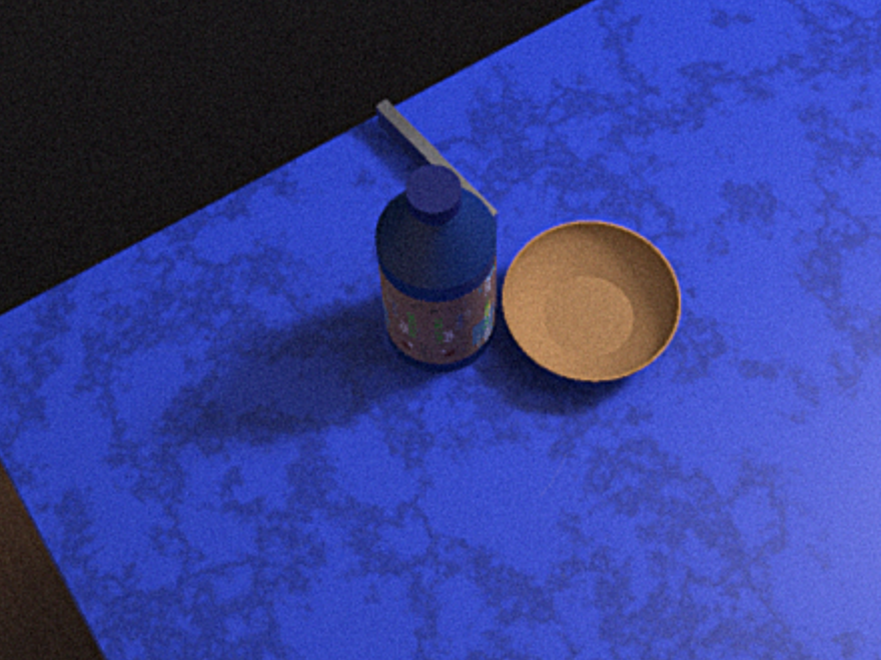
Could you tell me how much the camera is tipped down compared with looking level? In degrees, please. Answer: 65
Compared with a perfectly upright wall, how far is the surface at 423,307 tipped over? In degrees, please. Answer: 0
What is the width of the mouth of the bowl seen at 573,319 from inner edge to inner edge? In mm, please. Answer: 108
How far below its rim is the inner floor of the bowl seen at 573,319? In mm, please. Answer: 26
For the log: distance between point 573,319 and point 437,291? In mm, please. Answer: 144
